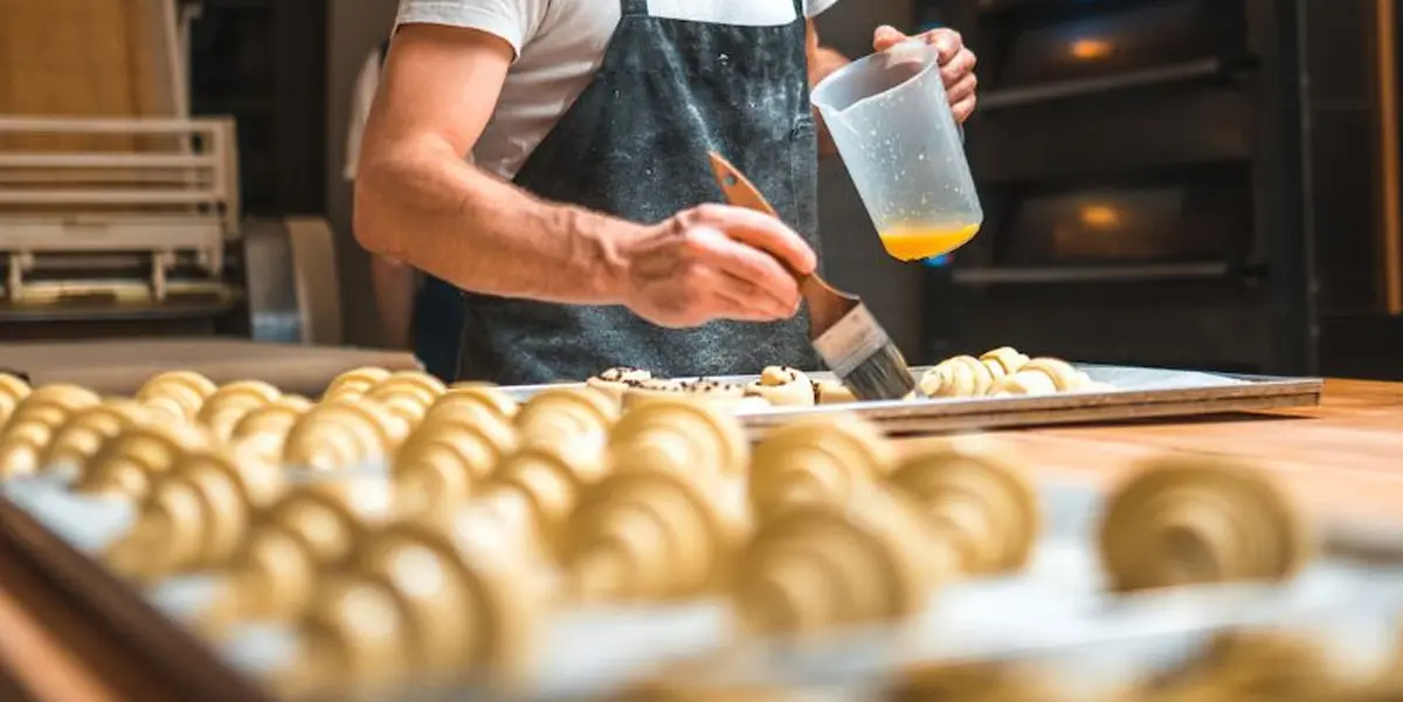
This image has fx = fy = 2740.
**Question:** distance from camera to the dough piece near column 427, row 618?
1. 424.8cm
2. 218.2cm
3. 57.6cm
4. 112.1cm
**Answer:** 4

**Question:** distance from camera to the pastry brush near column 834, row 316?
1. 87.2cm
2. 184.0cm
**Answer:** 2

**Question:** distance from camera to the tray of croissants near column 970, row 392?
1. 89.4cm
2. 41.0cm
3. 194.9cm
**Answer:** 3

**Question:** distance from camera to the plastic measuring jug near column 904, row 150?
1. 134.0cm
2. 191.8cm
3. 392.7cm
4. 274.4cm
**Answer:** 2

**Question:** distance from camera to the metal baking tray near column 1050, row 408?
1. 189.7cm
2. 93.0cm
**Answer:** 1

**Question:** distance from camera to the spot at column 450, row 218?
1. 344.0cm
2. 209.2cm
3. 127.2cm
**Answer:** 2

